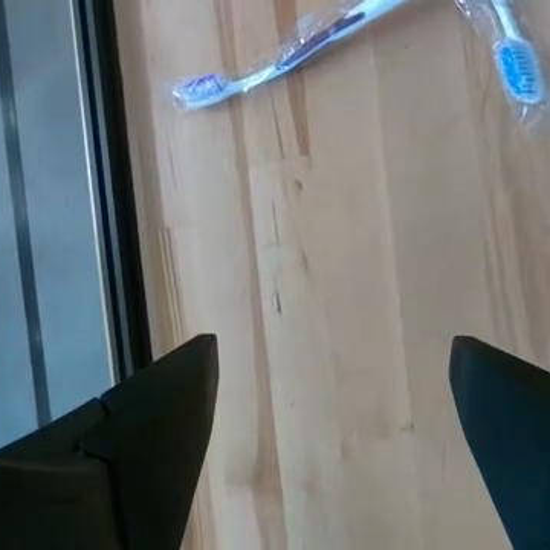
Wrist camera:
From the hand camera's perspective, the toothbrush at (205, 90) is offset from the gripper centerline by 6 cm up.
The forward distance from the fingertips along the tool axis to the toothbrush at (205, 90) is 23 cm.
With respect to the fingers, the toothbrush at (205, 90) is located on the left.
